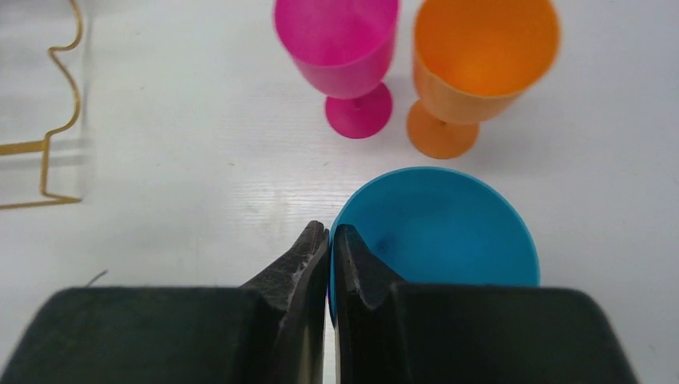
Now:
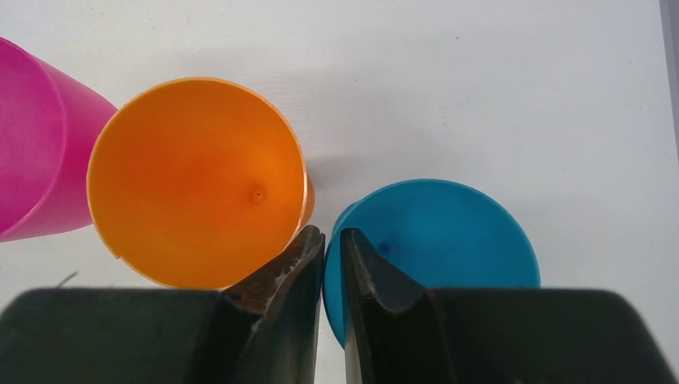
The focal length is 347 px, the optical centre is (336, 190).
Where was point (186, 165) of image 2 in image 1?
[432, 54]
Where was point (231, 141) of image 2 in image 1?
[460, 42]
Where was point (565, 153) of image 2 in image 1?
out of view
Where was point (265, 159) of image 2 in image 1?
[469, 69]
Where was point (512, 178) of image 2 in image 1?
[662, 121]
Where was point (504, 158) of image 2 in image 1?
[654, 105]
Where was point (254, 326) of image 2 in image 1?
on the gripper
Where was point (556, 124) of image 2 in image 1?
out of view
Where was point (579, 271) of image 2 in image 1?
out of view
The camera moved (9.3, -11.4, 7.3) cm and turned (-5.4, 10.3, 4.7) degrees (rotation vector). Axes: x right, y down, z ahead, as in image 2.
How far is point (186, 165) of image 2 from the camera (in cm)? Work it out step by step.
Same point in image 1: (432, 54)
Lens distortion: small
Without the rotation = (432, 54) rotated by (5.4, -10.3, -4.7) degrees = (357, 14)
Shift in x = 357 - 186 = 171 px
Pixels from centre = 357 - 336 = 21 px
Depth = (focal length * move right - pixels from centre * move ahead) / shift = (347 * 9.3 - 21 * 7.3) / 171 = (3227.1 - 153.3) / 171 = 3073.8 / 171 = 18.0 cm
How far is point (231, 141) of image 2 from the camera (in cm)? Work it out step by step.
Same point in image 1: (460, 42)
Lens distortion: small
Without the rotation = (460, 42) rotated by (5.4, -10.3, -4.7) degrees = (384, 2)
Shift in x = 384 - 231 = 153 px
Pixels from centre = 384 - 336 = 48 px
Depth = (focal length * move right - pixels from centre * move ahead) / shift = (347 * 9.3 - 48 * 7.3) / 153 = (3227.1 - 350.4) / 153 = 2876.7 / 153 = 18.8 cm
